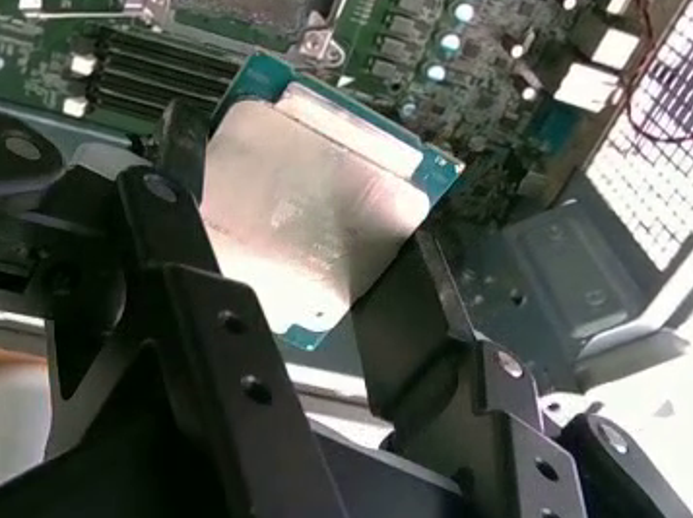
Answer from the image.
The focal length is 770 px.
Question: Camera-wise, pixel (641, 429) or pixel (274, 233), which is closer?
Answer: pixel (274, 233)

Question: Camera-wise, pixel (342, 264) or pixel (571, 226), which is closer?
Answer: pixel (342, 264)

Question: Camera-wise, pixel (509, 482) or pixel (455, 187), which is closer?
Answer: pixel (509, 482)

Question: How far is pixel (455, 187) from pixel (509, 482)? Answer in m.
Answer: 0.311 meters

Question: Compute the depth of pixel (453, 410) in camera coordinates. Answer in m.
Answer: 0.116 meters

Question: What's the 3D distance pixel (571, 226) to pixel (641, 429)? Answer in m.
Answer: 0.089 meters

